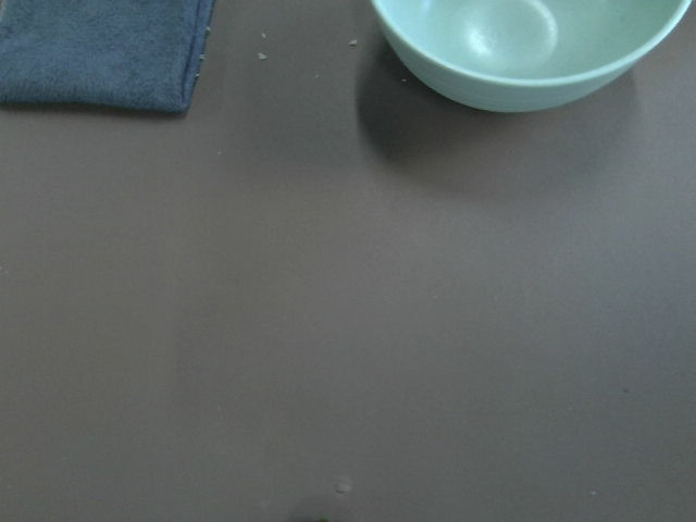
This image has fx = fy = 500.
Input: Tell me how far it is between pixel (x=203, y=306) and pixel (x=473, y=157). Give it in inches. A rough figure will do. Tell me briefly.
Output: distance from pixel (x=203, y=306) to pixel (x=473, y=157) is roughly 6 in
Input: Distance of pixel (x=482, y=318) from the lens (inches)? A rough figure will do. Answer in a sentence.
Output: In this image, the depth of pixel (x=482, y=318) is roughly 9 in.
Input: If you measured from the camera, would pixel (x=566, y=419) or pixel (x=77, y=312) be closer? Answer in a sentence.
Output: When pixel (x=566, y=419) and pixel (x=77, y=312) are compared by distance to the camera, the closer is pixel (x=566, y=419).
